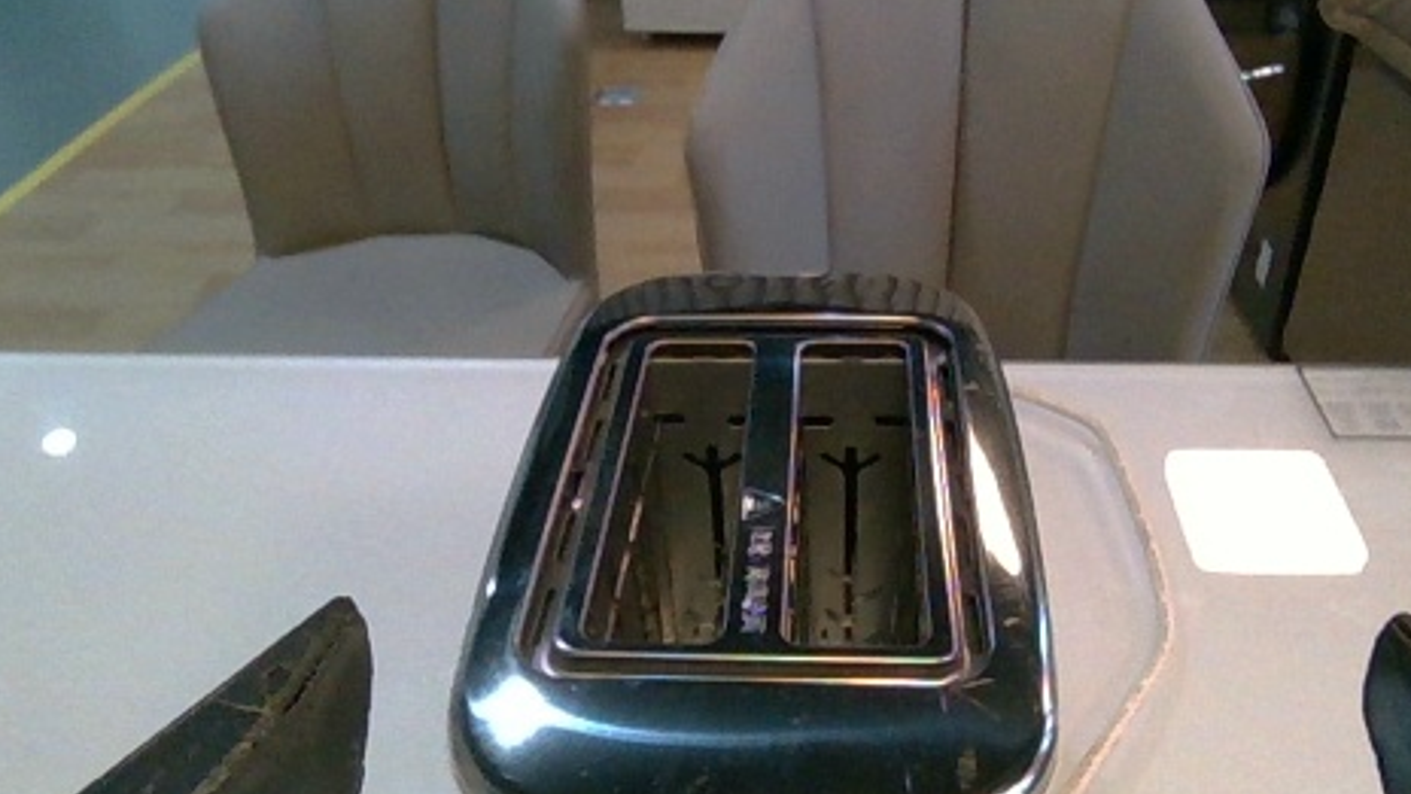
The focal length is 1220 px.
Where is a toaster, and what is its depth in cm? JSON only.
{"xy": [755, 698], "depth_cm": 29.0}
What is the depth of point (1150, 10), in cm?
102.3
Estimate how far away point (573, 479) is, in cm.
36.7
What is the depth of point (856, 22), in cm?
105.0
